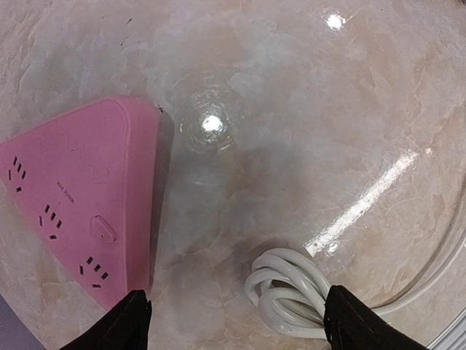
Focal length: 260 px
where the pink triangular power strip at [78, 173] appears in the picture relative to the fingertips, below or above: Above.
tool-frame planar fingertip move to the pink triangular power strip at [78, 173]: Left: 8 centimetres, up: 4 centimetres.
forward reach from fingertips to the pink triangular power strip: 4 centimetres.
